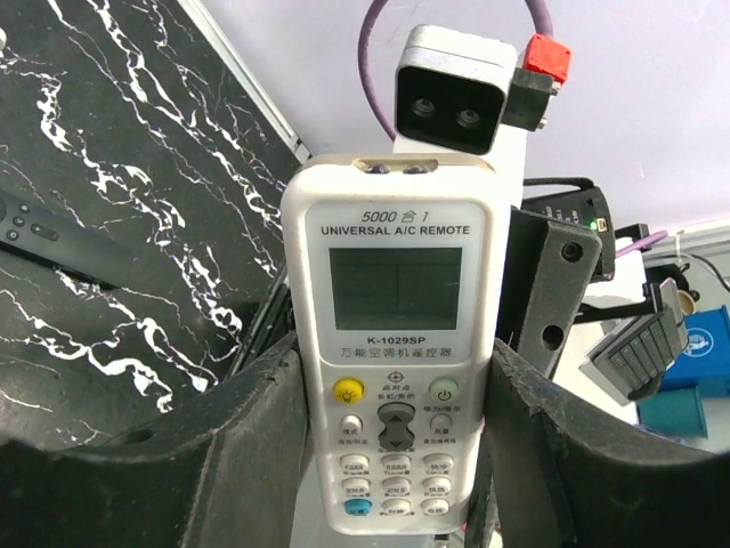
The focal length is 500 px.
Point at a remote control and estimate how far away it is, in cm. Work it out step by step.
Pixel: (394, 285)
Endpoints: (300, 344), (493, 344)
Span in the image = 493 − 300 = 193 px
Real span ≈ 4.8 cm
Depth = focal length × real span / span in the image = 500 × 4.8 / 193 = 12.4 cm
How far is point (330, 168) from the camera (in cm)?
10.2
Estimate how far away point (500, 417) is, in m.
0.116
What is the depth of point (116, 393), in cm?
41.9
